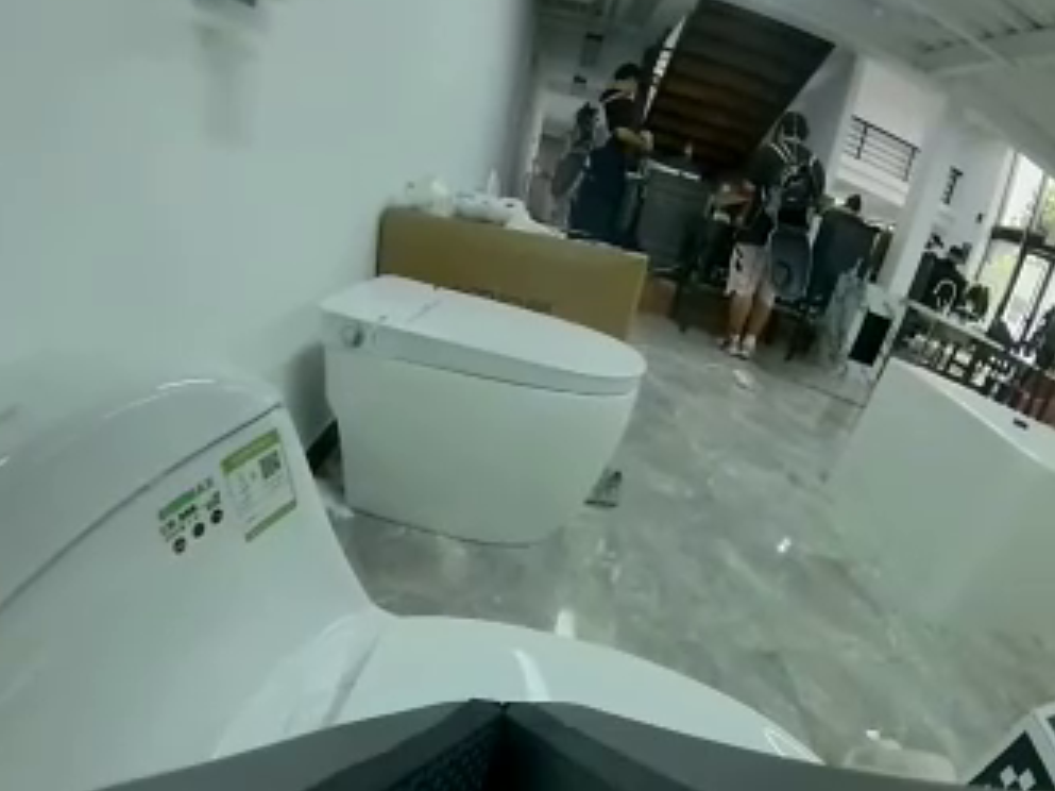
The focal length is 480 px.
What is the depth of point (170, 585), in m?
0.258
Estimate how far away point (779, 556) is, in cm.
131.7
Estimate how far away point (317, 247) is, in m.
1.029
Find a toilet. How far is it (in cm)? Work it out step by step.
Pixel: (482, 416)
Edges: (326, 379), (609, 455)
Size in pixels = √((609 - 326)² + (455 - 379)²) = 293 px
Physical size ≈ 63.7 cm
Distance = focal length · physical size / size in pixels = 480 · 63.7 / 293 = 104.4 cm
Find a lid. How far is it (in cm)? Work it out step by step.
Pixel: (406, 320)
Edges: (327, 302), (642, 372)
Size in pixels = √((642 - 327)² + (372 - 302)²) = 323 px
Physical size ≈ 67.2 cm
Distance = focal length · physical size / size in pixels = 480 · 67.2 / 323 = 99.9 cm
